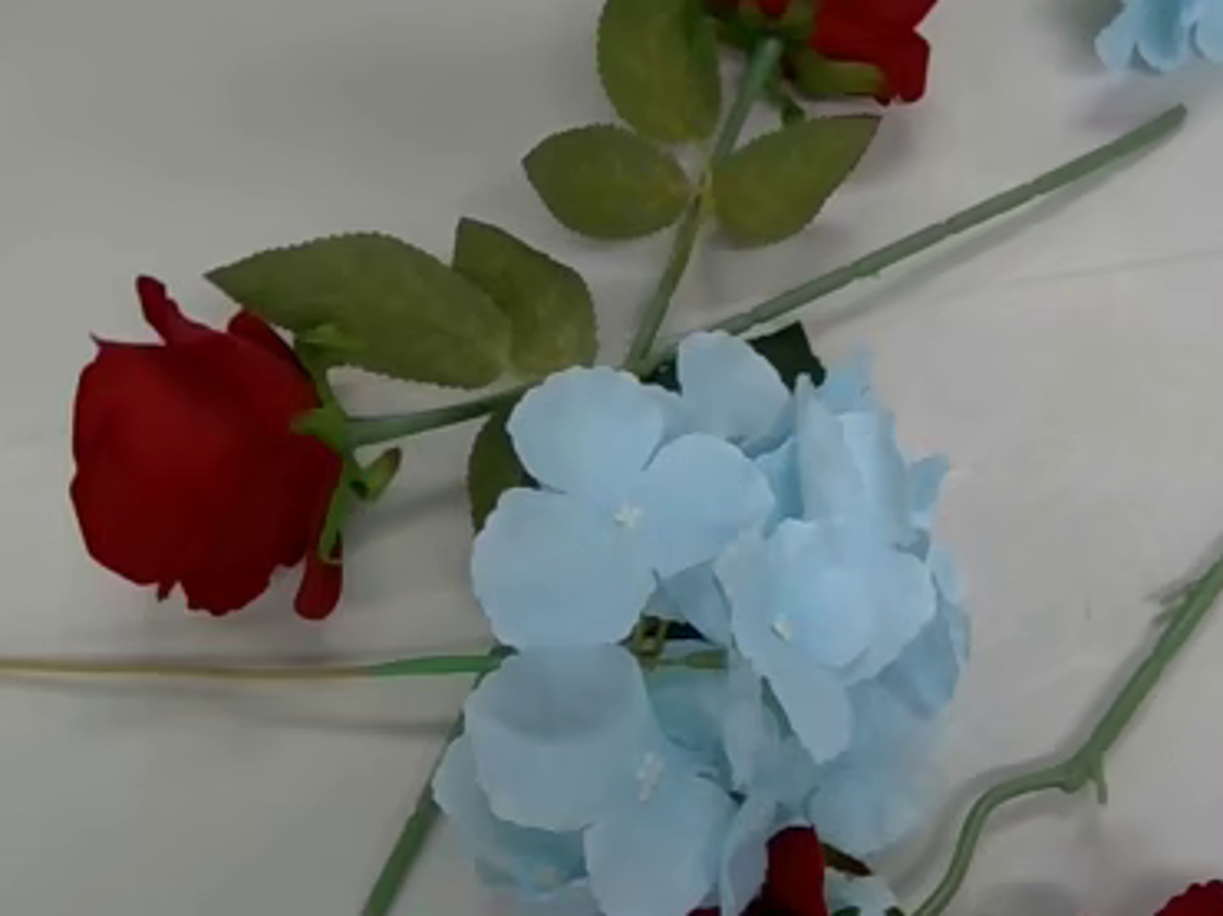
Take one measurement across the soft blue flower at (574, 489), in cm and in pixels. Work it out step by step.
Actual size ~ 4.5 cm
Edges: (513, 415), (654, 585)
Apparent size = sqrt((654 - 513)**2 + (585 - 415)**2) = 221 px
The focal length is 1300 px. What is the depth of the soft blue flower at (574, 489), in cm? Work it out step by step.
Distance from the camera = focal length * actual size / apparent size = 1300 * 4.5 / 221 = 26.5 cm
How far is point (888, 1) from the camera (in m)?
0.379
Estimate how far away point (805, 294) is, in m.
0.390
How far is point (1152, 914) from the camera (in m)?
0.320
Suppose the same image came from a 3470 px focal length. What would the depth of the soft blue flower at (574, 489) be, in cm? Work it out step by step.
Distance from the camera = focal length * actual size / apparent size = 3470 * 4.5 / 221 = 70.7 cm
